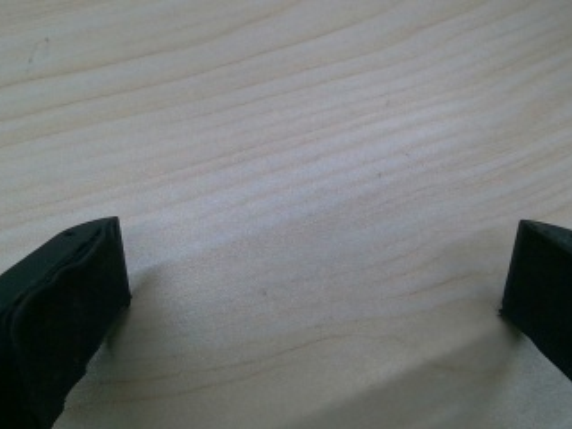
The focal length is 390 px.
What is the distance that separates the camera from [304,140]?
11.8 cm

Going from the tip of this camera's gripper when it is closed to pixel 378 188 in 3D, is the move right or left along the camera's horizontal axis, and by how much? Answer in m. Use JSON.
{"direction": "right", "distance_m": 0.018}

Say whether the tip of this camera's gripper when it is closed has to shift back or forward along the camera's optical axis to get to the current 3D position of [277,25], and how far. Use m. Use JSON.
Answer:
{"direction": "forward", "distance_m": 0.027}

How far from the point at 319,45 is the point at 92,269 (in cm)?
10.6

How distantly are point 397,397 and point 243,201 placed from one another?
0.062 metres

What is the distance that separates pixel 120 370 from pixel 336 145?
83mm

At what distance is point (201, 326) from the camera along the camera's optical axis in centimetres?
9.3

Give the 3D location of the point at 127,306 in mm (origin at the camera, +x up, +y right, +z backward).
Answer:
(-23, -39, -95)

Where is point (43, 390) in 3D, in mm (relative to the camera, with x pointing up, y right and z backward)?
(-27, -37, -59)

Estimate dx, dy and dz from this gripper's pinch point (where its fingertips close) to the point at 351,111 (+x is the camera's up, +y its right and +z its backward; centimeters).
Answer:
(4.0, 1.3, -0.9)

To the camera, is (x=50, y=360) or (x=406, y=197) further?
(x=406, y=197)

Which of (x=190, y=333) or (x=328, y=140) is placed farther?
(x=328, y=140)

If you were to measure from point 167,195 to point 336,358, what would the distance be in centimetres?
6.3

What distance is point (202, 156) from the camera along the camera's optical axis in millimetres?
115

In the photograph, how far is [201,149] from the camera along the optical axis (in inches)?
4.57

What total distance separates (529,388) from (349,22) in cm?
12.6

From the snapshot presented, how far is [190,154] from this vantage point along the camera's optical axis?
11.5cm

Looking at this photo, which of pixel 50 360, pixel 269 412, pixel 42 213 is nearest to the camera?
pixel 50 360

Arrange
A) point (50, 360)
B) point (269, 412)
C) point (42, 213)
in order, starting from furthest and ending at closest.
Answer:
point (42, 213)
point (269, 412)
point (50, 360)

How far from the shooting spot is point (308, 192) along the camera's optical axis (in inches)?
4.32

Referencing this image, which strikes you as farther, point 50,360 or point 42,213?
point 42,213

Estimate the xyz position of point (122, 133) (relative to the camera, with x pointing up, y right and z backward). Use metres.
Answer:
(0.025, -0.050, -0.119)

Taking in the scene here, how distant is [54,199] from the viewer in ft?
0.356

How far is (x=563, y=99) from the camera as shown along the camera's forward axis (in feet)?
0.412

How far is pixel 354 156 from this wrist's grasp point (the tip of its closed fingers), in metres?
0.028

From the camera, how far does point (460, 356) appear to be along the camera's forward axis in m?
0.091

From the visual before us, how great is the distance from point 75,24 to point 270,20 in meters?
0.072
